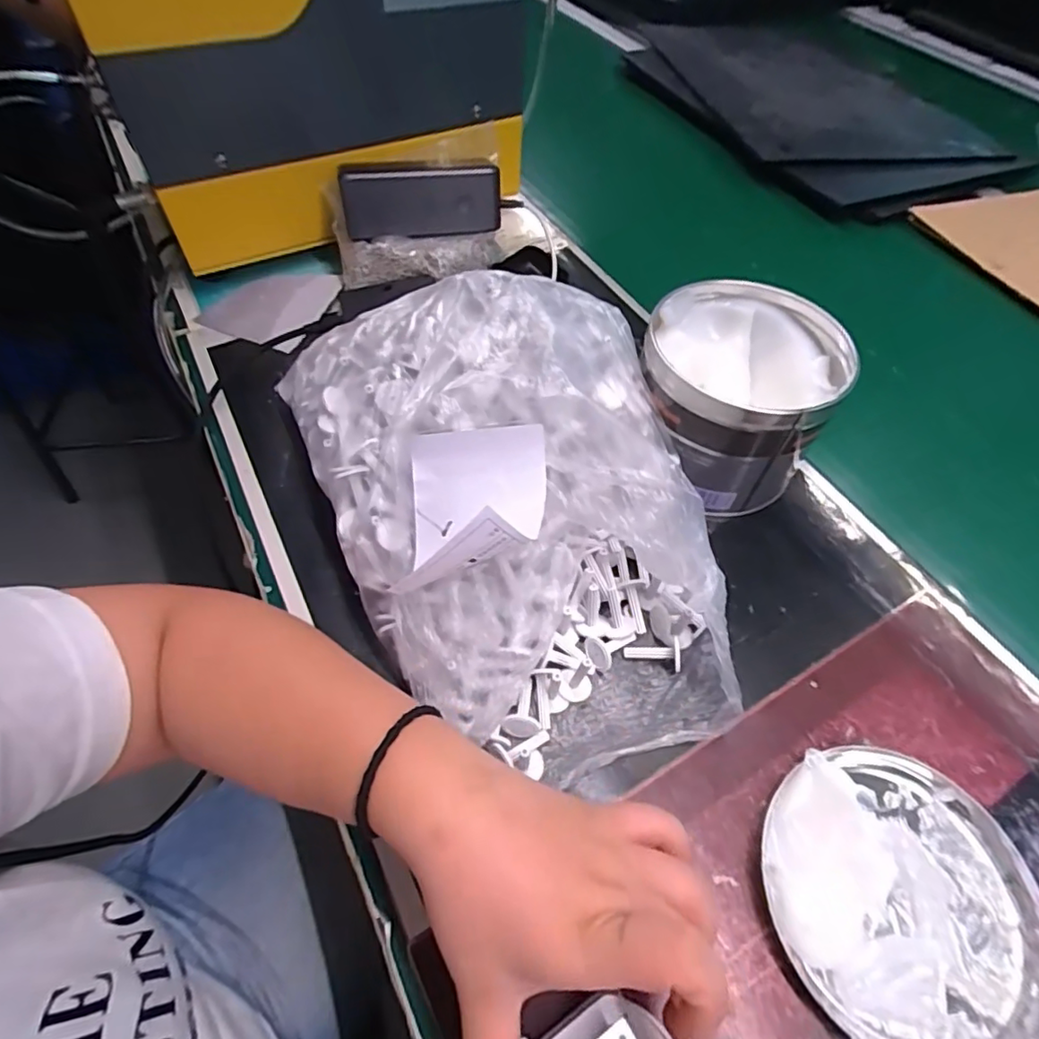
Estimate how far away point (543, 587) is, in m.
0.27
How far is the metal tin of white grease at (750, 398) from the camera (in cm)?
39.9
